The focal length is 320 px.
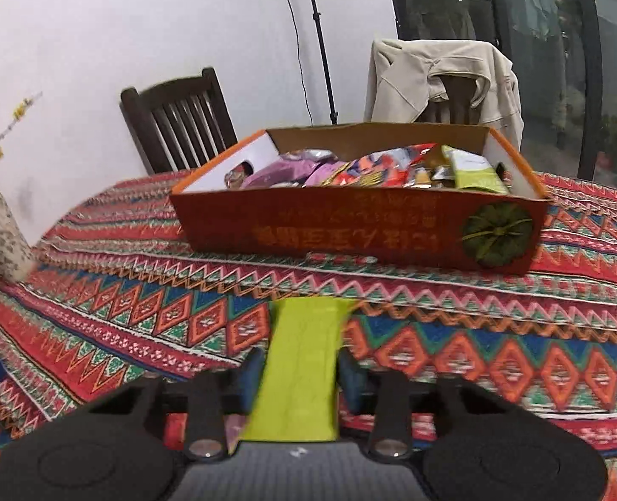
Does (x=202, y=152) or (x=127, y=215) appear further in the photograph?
(x=202, y=152)

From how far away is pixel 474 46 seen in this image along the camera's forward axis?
76.3cm

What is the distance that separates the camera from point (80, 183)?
594mm

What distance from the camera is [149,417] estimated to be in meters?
0.063

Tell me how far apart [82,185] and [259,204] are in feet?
2.023

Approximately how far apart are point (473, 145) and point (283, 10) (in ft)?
4.844

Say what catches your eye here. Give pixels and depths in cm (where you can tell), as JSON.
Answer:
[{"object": "speckled vase", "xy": [0, 233]}, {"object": "green snack packet", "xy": [304, 356], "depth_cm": 12.0}, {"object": "beige jacket", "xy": [436, 82], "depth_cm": 88.5}, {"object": "orange cardboard box", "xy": [359, 233], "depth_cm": 24.4}, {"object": "patterned tablecloth", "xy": [129, 310], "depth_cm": 25.4}, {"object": "dark wooden chair", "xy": [180, 119], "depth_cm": 84.5}]

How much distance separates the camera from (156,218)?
1.377 feet

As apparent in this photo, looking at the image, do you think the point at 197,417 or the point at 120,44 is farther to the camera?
the point at 120,44

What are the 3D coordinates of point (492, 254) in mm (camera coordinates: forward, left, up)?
(213, -141, 0)

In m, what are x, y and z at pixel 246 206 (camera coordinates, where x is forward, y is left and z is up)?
(0.260, 0.051, 0.038)

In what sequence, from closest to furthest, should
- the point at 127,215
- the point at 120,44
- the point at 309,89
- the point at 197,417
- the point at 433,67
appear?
the point at 197,417 < the point at 127,215 < the point at 120,44 < the point at 433,67 < the point at 309,89

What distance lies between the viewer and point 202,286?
266mm

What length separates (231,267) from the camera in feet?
0.933

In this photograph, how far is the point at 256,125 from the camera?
124.5cm

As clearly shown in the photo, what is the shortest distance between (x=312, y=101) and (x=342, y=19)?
19.71 inches

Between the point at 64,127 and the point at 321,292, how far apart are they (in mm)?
715

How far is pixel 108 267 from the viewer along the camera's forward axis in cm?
33.0
